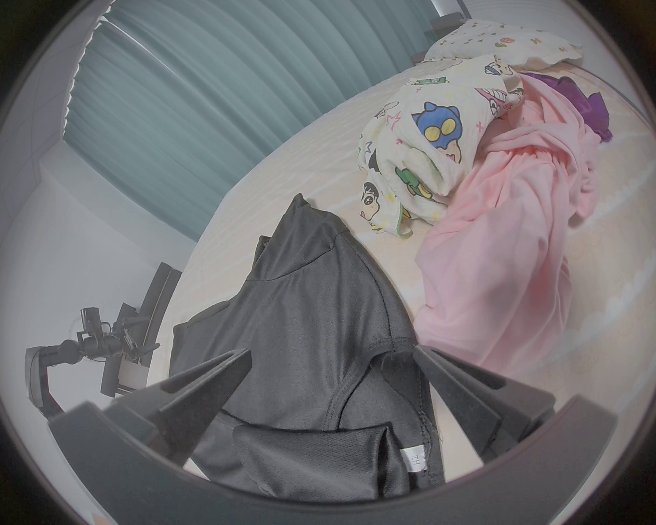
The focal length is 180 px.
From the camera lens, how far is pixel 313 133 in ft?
2.065

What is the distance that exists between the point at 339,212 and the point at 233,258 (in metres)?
0.292

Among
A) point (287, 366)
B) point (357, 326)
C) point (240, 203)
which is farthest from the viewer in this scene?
point (240, 203)

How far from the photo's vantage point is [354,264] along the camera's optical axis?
0.547ft

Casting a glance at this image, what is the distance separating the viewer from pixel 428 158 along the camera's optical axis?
106 millimetres

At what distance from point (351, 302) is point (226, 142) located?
1.727 meters

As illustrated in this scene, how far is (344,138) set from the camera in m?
0.390

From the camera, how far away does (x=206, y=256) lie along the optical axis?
0.596 metres

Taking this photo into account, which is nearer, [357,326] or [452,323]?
[452,323]

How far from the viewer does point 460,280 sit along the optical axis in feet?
0.275

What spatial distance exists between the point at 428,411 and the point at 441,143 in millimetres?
188

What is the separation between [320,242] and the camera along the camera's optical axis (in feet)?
0.708

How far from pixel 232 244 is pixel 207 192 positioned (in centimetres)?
169.6

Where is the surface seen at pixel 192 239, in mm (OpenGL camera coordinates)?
(-1922, 336, -2139)

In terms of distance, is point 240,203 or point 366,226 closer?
point 366,226

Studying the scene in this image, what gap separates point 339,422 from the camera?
109mm

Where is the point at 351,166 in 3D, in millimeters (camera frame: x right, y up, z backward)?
(43, 169, -288)

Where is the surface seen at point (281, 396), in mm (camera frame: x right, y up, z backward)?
(-45, -131, -145)

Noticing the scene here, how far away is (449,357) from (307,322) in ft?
0.436

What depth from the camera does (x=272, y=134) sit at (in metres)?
1.181

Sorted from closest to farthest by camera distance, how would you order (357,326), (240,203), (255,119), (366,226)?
(357,326) < (366,226) < (240,203) < (255,119)

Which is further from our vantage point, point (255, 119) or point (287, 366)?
point (255, 119)

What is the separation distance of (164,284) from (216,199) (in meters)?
1.154
